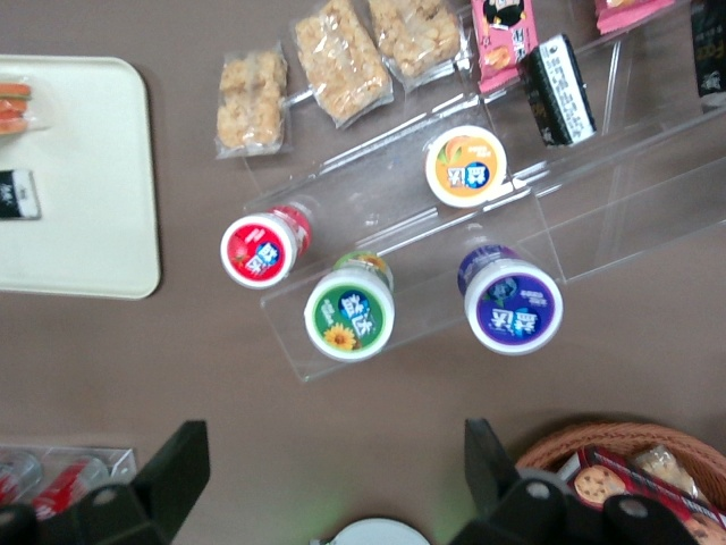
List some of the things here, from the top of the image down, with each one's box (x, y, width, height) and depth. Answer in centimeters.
1. pink snack package: [472, 0, 67, 93], 36.4 cm
2. clear plastic display rack: [243, 1, 483, 379], 43.9 cm
3. black snack package: [518, 34, 79, 112], 30.2 cm
4. white tray: [0, 56, 160, 243], 50.9 cm
5. brown wicker basket: [517, 422, 209, 88], 45.7 cm
6. red cookie package: [558, 446, 168, 99], 44.7 cm

